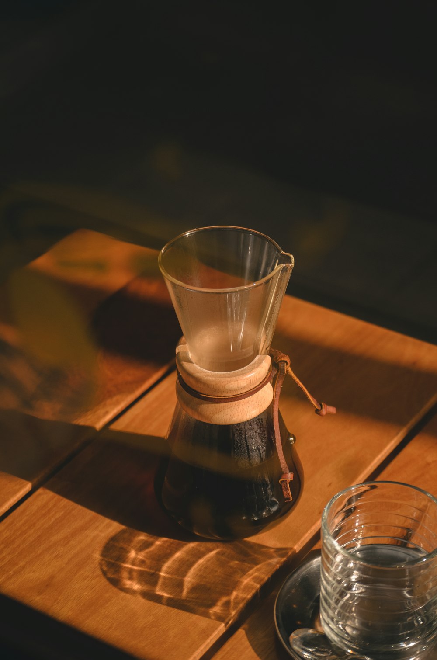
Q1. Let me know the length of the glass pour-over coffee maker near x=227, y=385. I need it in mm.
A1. ~224 mm

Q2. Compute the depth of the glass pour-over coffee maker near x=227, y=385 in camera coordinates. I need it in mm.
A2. ~764 mm

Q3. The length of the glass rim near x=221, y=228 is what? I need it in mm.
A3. ~95 mm

